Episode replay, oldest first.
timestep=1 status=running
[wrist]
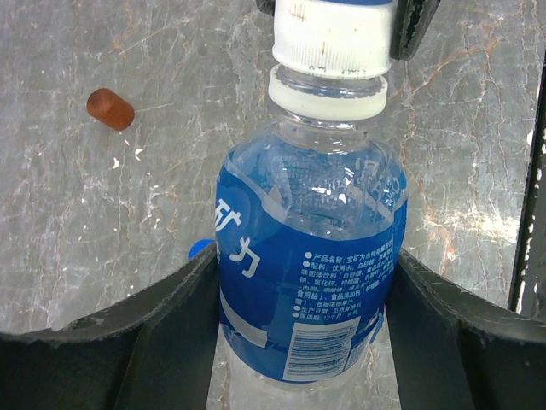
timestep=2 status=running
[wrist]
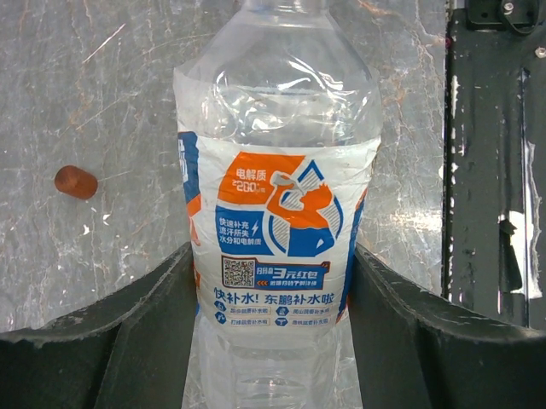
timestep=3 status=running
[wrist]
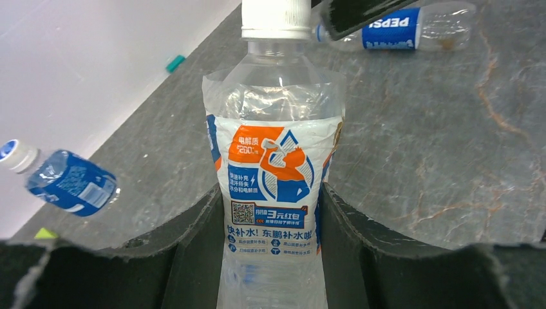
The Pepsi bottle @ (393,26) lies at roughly 397 mm from the camera.
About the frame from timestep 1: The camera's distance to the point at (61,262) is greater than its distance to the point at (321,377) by 227 mm.
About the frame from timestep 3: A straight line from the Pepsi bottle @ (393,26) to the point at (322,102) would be 359 mm long.
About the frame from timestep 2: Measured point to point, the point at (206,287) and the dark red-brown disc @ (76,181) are 306 mm apart.
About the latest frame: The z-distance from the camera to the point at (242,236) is 124 mm.
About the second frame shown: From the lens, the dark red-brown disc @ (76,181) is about 370 mm away.
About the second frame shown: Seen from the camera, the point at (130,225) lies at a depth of 378 mm.
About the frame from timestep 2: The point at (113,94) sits 424 mm from the camera.
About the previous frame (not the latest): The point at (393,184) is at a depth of 338 mm.
